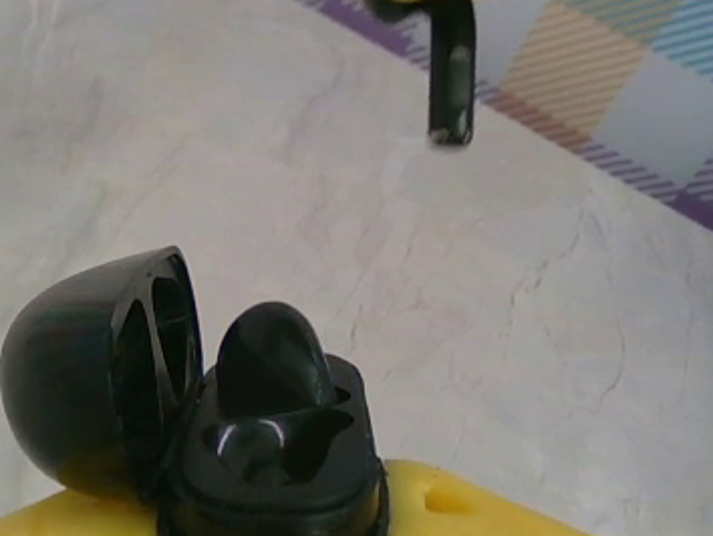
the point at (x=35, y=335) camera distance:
70 millimeters
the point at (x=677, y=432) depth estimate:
436 millimeters
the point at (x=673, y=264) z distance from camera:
561 millimeters
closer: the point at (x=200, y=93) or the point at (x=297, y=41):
the point at (x=200, y=93)
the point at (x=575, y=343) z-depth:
457 millimeters
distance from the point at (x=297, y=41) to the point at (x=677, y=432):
369 millimeters
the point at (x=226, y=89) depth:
509 millimeters
